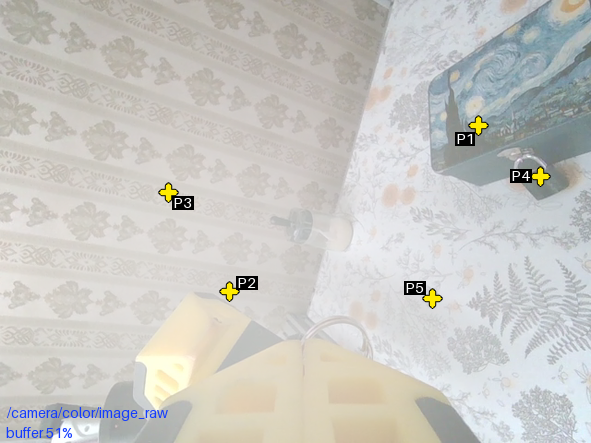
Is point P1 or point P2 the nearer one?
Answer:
Point P1.
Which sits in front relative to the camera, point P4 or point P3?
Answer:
Point P4.
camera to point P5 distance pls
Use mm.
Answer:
473 mm.
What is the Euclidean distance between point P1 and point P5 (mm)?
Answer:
226 mm.
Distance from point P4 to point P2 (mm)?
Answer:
580 mm.
